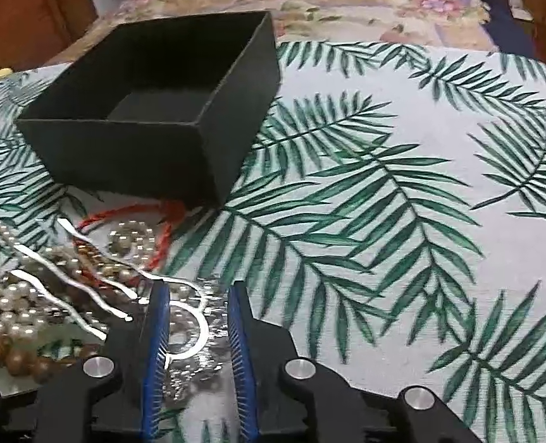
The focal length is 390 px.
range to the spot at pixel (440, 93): 10in
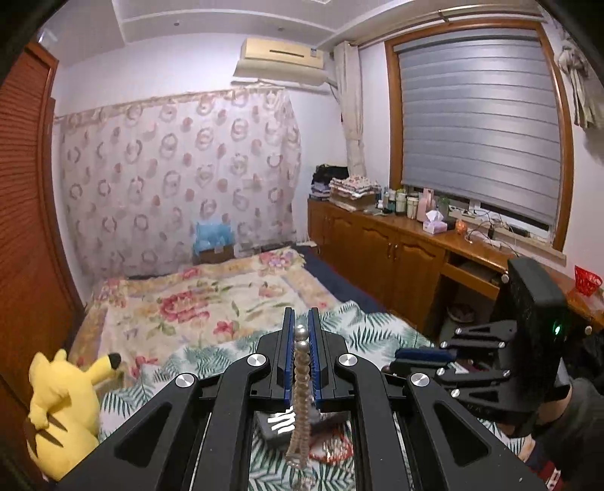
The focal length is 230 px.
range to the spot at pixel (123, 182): 57in
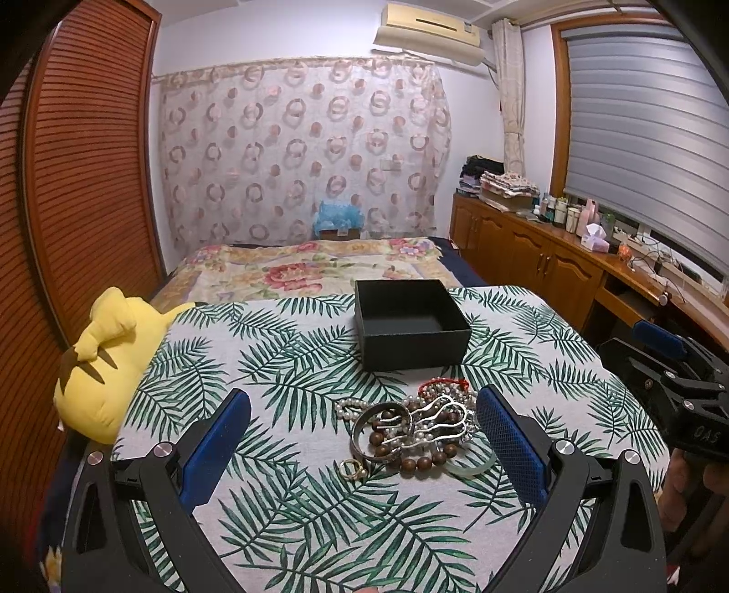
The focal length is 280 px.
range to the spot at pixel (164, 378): 11in
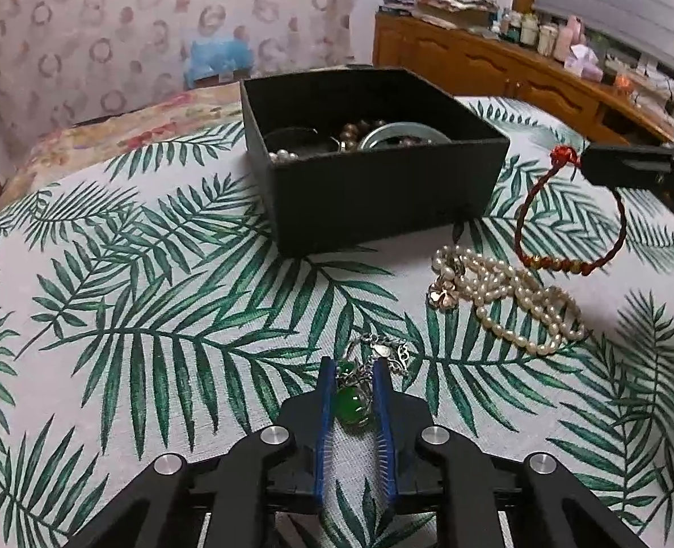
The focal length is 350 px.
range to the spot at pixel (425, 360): 6in
